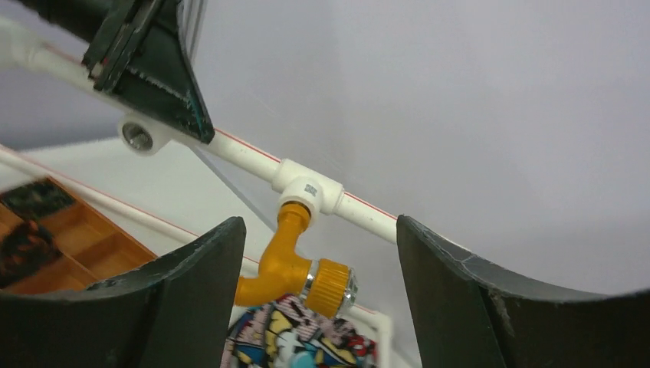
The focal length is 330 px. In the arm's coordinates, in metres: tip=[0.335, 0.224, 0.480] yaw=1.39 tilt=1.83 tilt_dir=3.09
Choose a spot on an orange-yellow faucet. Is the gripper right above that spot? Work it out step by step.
Orange-yellow faucet: pixel (295, 268)
Spot straight below the gripper: below the picture
Offset right in the picture ≈ 0.019 m
Offset up in the picture ≈ 0.045 m
Picture right, in the arm's axes = (cos(yaw), sin(yaw)) = (cos(1.39), sin(1.39)) = (0.180, 0.984)
Picture up, in the arm's axes = (-sin(yaw), cos(yaw)) = (-0.984, 0.180)
Move = offset right × picture right + offset up × picture up = 0.019 × (0.180, 0.984) + 0.045 × (-0.984, 0.180) = (-0.041, 0.027) m
Target = tip + move = (0.335, 0.224) + (-0.041, 0.027) = (0.294, 0.251) m
Distance to move = √((-0.041)² + 0.027²) = 0.049 m
Lined up (within 0.02 m)? 0.049 ≥ 0.02, so no
